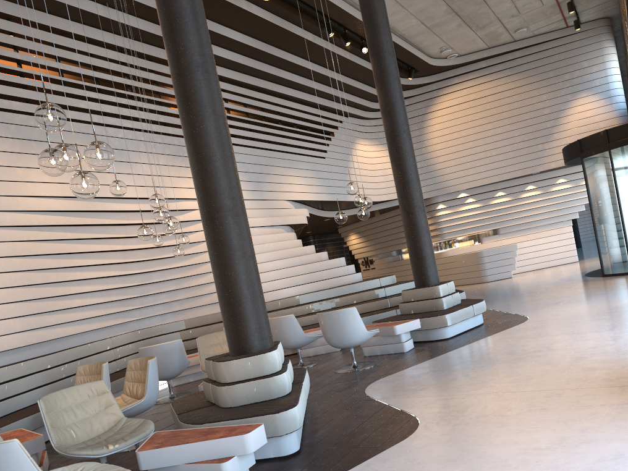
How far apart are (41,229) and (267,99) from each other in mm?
6316

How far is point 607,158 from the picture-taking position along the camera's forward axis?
10.6 meters

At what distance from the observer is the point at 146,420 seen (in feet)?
13.0

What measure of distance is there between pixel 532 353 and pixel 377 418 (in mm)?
2103

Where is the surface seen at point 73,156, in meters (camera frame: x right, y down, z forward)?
(-1.41, -0.46, 3.26)

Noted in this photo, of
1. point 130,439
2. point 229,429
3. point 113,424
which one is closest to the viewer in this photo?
point 229,429

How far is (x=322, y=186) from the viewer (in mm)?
13191

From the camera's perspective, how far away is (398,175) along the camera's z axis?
8250mm

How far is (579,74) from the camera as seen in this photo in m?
14.8

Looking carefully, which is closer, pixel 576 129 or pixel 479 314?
pixel 479 314

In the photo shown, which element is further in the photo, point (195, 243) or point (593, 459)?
point (195, 243)

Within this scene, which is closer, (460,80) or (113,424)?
(113,424)

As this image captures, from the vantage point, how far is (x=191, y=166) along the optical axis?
4.47m

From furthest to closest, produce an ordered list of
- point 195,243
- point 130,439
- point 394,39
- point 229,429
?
point 394,39 > point 195,243 > point 130,439 > point 229,429

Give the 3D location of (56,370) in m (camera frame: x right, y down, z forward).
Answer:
(-3.29, 1.72, 6.79)

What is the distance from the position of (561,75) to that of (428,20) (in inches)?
184

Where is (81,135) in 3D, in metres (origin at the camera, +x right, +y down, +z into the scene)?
(-3.20, -1.36, 7.65)

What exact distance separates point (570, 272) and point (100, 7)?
11.5 m

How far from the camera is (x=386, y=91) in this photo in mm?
8297

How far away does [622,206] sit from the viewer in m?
10.4

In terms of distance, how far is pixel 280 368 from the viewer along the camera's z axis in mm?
4223

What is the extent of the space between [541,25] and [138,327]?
12.1 m

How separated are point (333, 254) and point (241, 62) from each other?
11342mm
